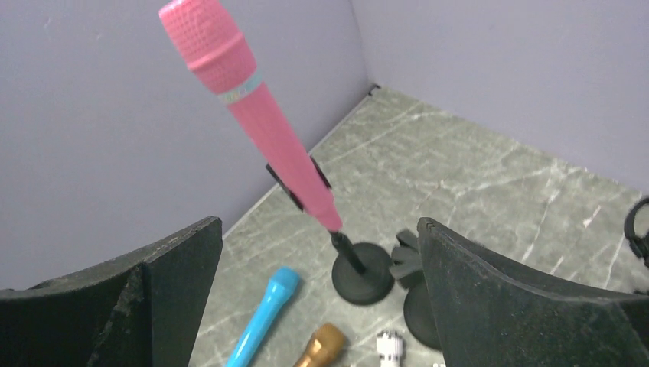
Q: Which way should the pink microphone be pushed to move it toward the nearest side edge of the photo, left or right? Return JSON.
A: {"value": "left"}
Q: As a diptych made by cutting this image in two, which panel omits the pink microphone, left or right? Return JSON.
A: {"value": "right"}
